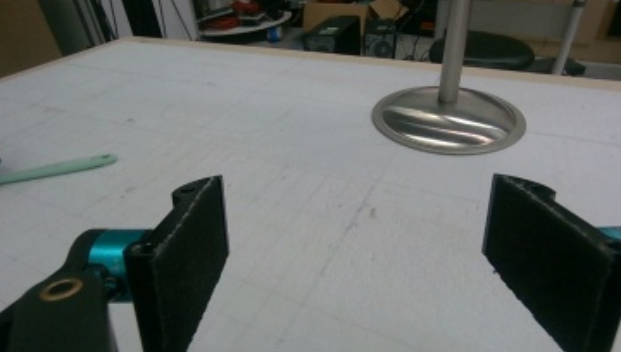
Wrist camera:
Tell me the distance from the viewpoint to pixel (126, 125). [meters] Answer: 0.42m
Depth of pixel (245, 30) minus depth of pixel (537, 194) in meters? Answer: 2.86m
Verify: pixel (351, 339) has smaller depth from the camera than pixel (135, 87). Answer yes or no. Answer: Yes
camera to pixel (192, 104) distance pls
[meters] Answer: 0.45m
i need the depth for pixel (278, 197)
[meters] Answer: 0.29m
